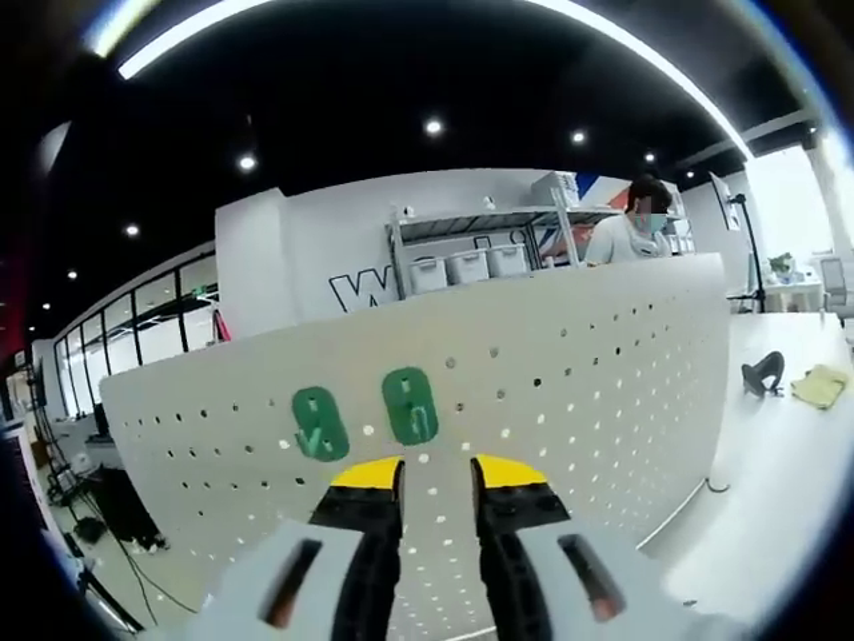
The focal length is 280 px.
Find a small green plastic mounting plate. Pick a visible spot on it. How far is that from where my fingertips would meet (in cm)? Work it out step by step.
Where the fingertips would meet: at (426, 435), depth ≈ 12.4 cm
Small green plastic mounting plate: at (407, 394), depth ≈ 14.8 cm
Ahead = object depth − fingertip depth = 14.8 − 12.4 = 2.4 cm
Right of the fingertips ≈ -1.1 cm
Down from the fingertips ≈ -1.4 cm
Distance = √(ahead² + right² + down²) = √(2.4² + (-1.1)² + (-1.4)²) = 3.0 cm
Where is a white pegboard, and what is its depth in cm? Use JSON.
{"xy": [585, 374], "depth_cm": 17.1}
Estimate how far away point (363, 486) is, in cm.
8.3
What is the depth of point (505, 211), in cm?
220.8
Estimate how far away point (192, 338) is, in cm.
246.2
